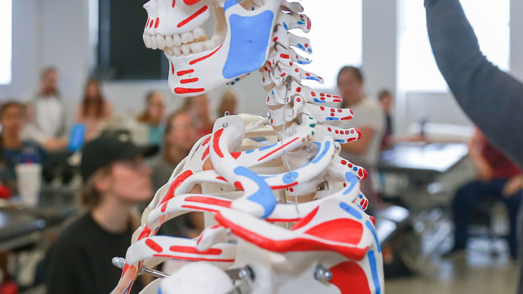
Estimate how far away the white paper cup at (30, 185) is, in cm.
326.4
